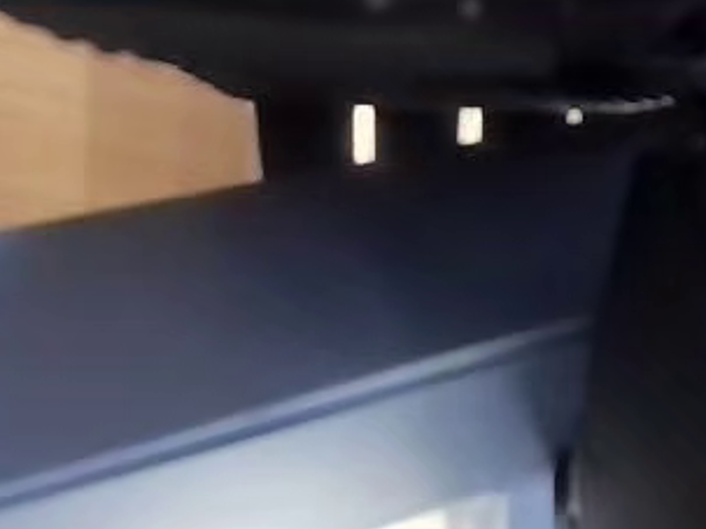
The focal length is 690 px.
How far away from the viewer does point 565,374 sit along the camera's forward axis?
0.077 m

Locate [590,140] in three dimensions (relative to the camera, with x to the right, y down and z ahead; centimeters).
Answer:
(3.2, -1.6, 8.9)

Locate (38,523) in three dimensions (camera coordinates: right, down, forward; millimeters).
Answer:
(-31, 26, 81)

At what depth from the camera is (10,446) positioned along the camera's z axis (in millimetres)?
80

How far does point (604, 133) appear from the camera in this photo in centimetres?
8.7

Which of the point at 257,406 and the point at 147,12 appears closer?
the point at 147,12

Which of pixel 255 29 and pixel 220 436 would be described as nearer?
pixel 255 29

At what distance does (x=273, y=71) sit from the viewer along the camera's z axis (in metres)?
0.063

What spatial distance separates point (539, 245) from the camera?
0.082 m

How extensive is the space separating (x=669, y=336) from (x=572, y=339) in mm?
19

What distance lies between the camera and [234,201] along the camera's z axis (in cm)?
9.4

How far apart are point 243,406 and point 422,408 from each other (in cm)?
1.9

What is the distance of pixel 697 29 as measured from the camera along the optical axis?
4.9 cm

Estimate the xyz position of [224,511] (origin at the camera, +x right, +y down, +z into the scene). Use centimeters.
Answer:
(-1.4, 2.7, 8.5)

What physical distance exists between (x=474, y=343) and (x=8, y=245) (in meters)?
0.058

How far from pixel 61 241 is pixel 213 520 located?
3.8 cm

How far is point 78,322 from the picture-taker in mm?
86

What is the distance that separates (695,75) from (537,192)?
33mm

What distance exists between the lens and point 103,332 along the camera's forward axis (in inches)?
3.33

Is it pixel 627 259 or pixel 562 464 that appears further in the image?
pixel 562 464

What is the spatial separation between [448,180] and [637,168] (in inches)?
1.12
